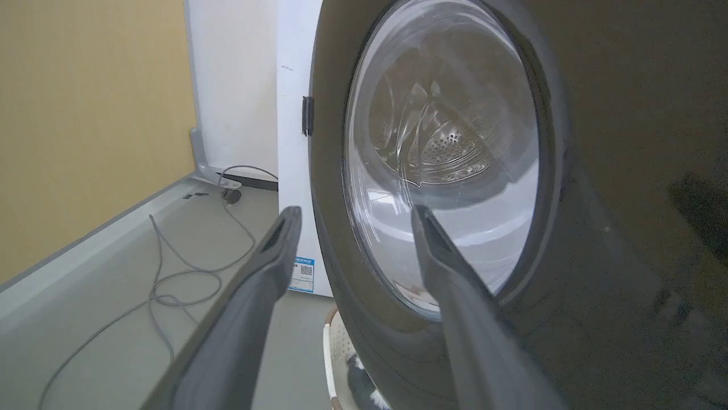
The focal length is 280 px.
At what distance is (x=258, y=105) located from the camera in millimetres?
1023

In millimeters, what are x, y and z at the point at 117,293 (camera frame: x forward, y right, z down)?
(669, -604, 237)

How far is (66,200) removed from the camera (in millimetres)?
664

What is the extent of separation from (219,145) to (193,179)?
173 mm

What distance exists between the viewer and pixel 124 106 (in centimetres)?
76.2

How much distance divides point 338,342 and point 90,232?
2.477 ft

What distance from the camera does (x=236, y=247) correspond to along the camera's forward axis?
86.2 cm

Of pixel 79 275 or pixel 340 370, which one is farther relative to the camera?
pixel 79 275

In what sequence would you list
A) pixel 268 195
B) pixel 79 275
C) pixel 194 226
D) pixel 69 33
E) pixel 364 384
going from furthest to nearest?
pixel 268 195, pixel 194 226, pixel 79 275, pixel 69 33, pixel 364 384

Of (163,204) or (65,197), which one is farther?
(163,204)

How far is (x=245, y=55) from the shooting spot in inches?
37.13

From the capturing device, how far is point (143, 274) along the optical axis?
73.3 cm

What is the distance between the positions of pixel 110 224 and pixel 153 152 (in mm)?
255

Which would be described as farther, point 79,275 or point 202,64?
point 202,64

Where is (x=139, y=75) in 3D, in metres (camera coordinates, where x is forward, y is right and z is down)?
(0.786, -0.645, -0.360)

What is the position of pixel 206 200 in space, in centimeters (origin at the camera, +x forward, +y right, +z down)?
(107.8, -59.9, 1.0)

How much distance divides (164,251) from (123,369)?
36.6cm

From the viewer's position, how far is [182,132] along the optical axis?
0.99 m

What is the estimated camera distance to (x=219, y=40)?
3.052 ft

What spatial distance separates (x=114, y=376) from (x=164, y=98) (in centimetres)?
78.6

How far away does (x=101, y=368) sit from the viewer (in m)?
0.51

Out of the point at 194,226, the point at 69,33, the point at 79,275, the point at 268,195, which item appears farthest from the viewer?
the point at 268,195

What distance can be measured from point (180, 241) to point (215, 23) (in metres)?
0.72
